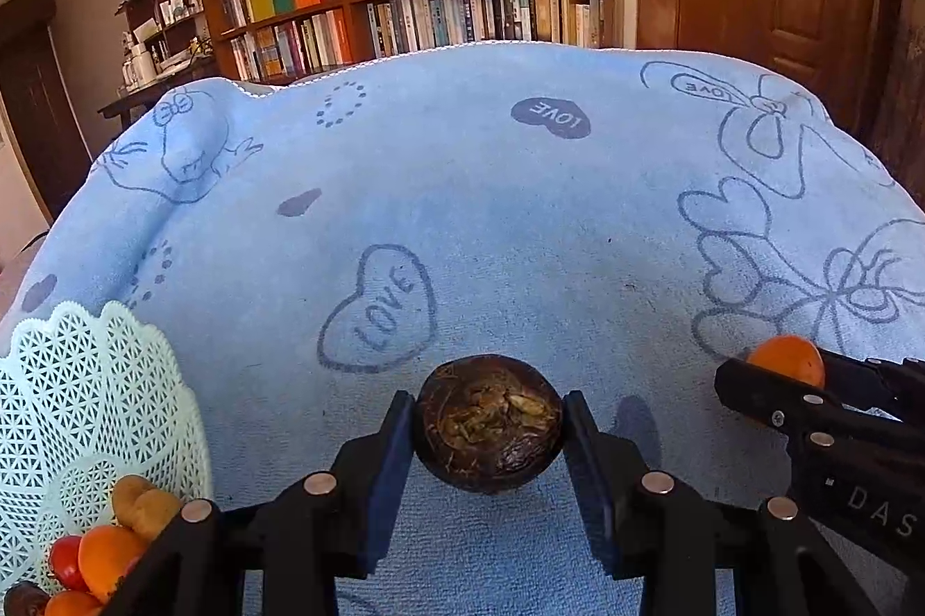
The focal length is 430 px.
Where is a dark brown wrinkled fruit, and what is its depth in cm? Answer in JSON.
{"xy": [488, 423], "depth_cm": 10.2}
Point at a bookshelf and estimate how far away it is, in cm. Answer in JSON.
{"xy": [435, 2], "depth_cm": 106.5}
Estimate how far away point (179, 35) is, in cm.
152.2
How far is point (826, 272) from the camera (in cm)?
19.8
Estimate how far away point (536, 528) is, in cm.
13.1
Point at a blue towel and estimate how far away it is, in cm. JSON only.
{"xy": [490, 203], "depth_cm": 25.3}
